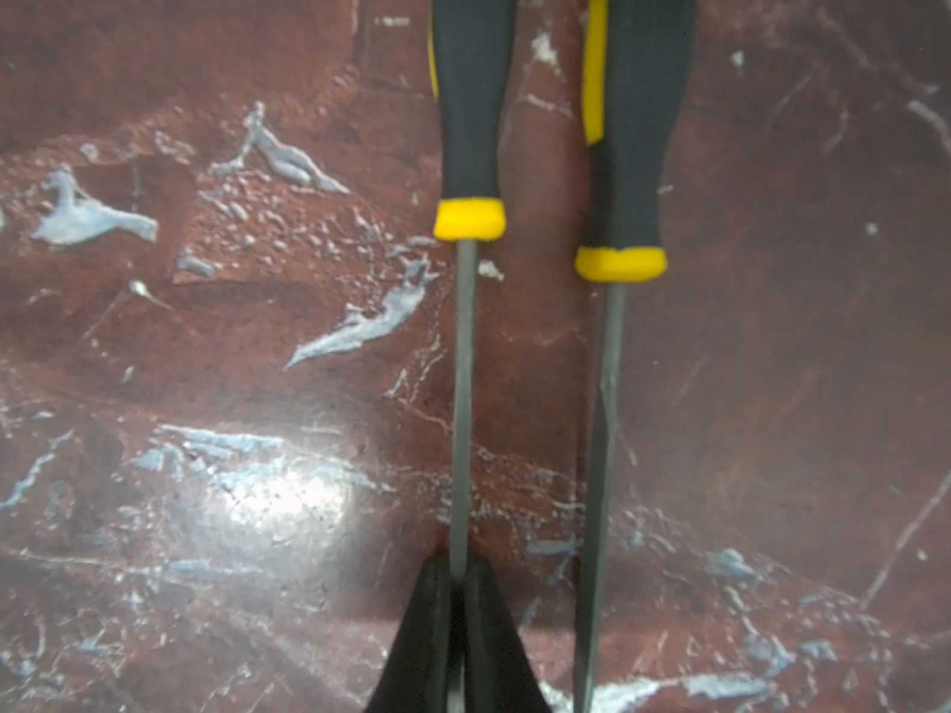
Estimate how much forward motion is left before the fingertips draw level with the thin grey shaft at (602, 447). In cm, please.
0.6 cm
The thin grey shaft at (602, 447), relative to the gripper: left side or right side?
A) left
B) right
B
